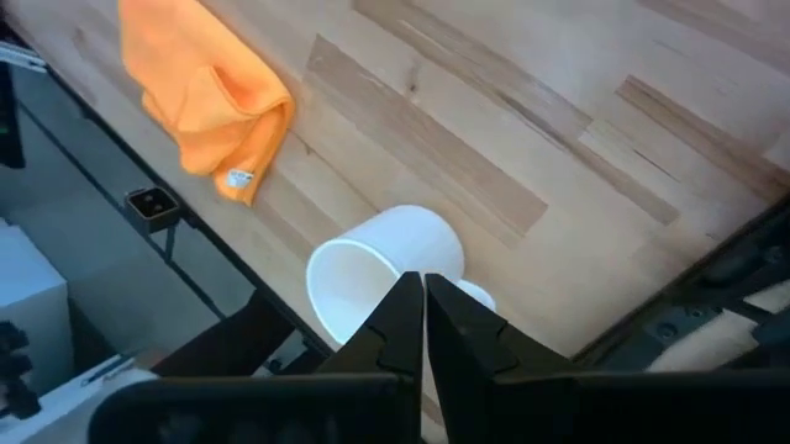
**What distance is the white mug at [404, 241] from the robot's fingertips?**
14.5 cm

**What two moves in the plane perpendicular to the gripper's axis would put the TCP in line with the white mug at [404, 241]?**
left 0.4 cm, then down 4.6 cm

